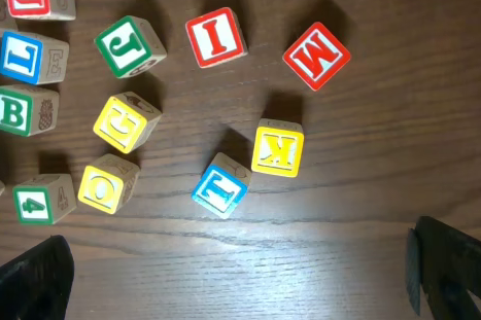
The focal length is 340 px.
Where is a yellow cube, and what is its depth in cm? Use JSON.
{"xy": [109, 177], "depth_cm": 23.5}
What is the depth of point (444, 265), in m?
0.08
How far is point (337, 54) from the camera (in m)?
0.20
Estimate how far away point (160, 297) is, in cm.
28.8
